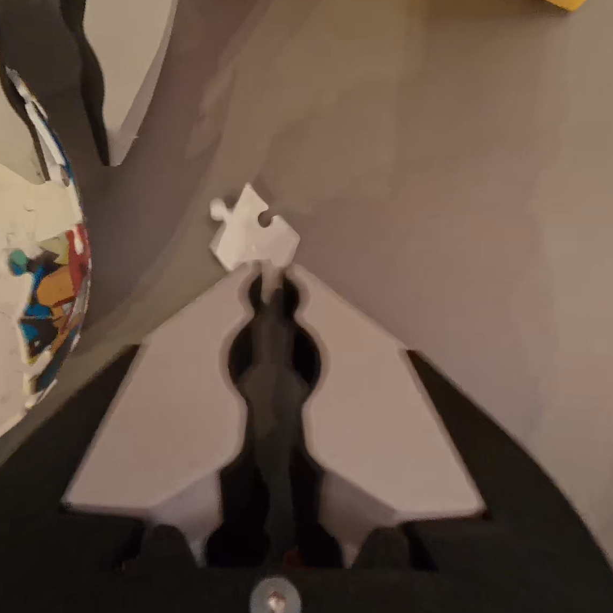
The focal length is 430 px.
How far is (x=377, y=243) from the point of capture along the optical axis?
0.156m

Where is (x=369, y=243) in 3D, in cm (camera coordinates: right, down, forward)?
(2.1, -2.3, 15.6)

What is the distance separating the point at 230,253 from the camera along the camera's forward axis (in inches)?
6.08

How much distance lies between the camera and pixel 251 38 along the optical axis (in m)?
0.166

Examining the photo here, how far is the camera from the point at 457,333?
151 millimetres

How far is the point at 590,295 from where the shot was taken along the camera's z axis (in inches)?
5.97

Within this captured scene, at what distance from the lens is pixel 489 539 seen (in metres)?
0.063

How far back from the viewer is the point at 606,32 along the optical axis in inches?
6.40

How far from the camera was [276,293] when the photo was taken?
0.505 feet

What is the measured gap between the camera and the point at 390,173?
0.520ft

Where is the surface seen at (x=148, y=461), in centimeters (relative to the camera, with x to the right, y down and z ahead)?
(-2.6, 2.5, 6.8)
